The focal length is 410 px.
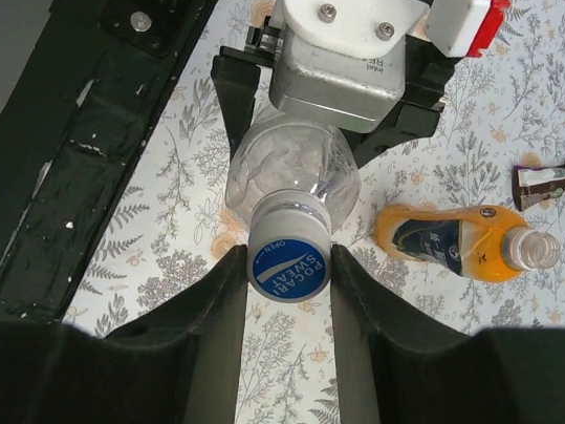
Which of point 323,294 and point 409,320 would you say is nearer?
point 409,320

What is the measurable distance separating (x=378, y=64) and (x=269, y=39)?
2.85 inches

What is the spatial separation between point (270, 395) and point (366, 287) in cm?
40.8

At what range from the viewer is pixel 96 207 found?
0.410m

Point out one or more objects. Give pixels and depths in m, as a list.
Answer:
- blue cap (287, 267): 0.131 m
- orange bottle (461, 241): 0.342 m

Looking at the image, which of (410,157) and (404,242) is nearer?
(404,242)

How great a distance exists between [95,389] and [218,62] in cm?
16.0

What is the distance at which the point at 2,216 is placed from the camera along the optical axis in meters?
0.384

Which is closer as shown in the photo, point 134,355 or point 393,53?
point 134,355

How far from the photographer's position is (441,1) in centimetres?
12.4

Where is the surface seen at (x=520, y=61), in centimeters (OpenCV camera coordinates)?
(32.7, -20.7, 54.7)

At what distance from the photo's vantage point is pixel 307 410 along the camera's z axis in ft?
1.565

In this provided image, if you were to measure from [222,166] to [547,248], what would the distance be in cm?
30.5

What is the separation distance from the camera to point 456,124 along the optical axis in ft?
1.708

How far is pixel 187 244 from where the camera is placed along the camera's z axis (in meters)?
0.432

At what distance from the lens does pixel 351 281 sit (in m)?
0.107

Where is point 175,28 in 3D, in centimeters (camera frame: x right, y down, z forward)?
(-11.0, -18.8, 42.0)

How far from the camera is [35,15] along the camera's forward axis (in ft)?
1.267
